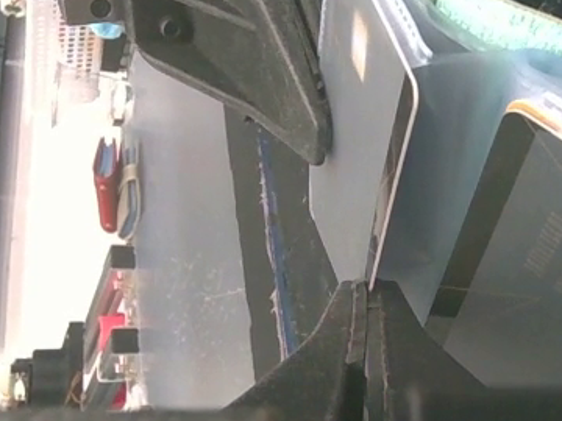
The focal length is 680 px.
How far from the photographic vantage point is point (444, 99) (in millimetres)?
104

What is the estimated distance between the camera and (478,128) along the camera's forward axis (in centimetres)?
10.8

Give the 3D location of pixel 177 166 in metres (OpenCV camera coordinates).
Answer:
(-0.097, -0.043, 0.679)

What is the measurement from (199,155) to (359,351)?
1.695ft

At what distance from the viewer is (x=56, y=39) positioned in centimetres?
99.7

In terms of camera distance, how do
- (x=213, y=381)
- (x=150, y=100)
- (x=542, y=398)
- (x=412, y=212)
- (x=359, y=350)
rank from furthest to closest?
(x=150, y=100) → (x=213, y=381) → (x=412, y=212) → (x=359, y=350) → (x=542, y=398)

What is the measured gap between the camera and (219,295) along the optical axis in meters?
0.52

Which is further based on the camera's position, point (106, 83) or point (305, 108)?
point (106, 83)

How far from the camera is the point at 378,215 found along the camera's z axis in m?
0.13

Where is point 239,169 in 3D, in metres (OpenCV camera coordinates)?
(-0.027, -0.029, 0.491)

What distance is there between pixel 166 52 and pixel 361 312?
0.12m

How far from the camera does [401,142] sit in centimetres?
11.1

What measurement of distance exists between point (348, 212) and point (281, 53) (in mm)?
42

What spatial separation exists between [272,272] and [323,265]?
6.3 cm

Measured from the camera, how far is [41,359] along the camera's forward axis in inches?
42.41

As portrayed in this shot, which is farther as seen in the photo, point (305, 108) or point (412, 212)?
point (305, 108)

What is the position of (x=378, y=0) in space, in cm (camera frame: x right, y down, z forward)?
(1.7, -3.7, 11.8)

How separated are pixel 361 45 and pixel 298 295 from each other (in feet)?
0.88

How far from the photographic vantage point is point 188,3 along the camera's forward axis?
0.604 feet

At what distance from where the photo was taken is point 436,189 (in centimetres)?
11.7

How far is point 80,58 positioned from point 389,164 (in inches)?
39.03

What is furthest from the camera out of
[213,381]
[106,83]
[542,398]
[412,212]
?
[106,83]

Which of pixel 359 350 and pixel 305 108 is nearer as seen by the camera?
pixel 359 350
